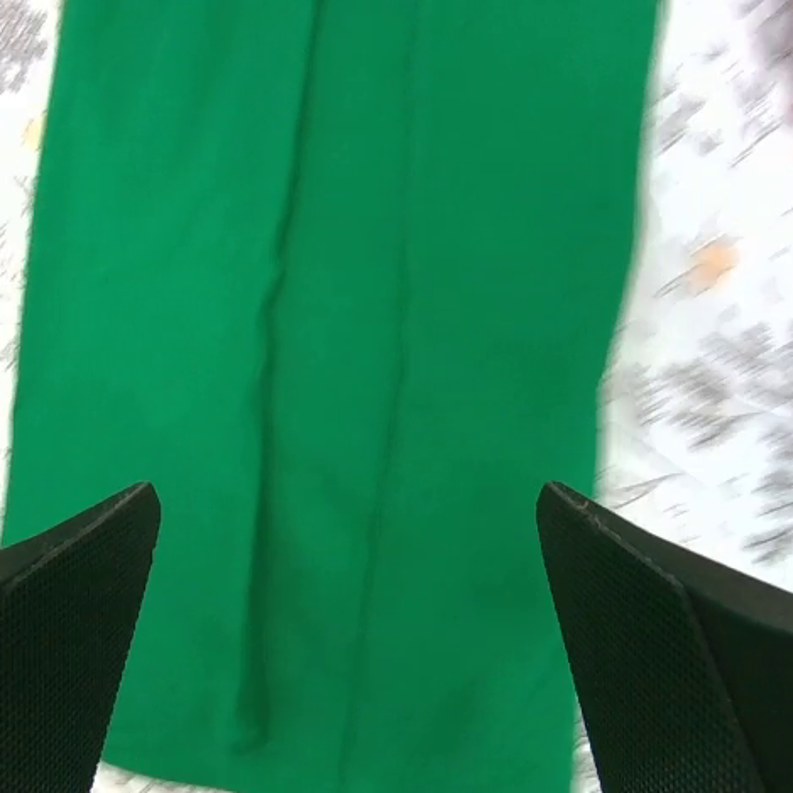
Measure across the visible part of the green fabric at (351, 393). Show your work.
True size ≈ 24.6 cm
Opposite edges: (20, 360), (596, 418)
Size in the image = √((596 − 20)² + (418 − 360)²) = 579 px
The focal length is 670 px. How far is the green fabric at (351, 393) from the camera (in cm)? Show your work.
Depth = focal length × true size ÷ size in the image = 670 × 24.6 ÷ 579 = 28.5 cm
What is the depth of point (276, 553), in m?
0.273
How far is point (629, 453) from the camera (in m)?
0.254
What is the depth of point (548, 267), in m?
0.258
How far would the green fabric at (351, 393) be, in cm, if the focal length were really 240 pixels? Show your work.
Depth = focal length × true size ÷ size in the image = 240 × 24.6 ÷ 579 = 10.2 cm
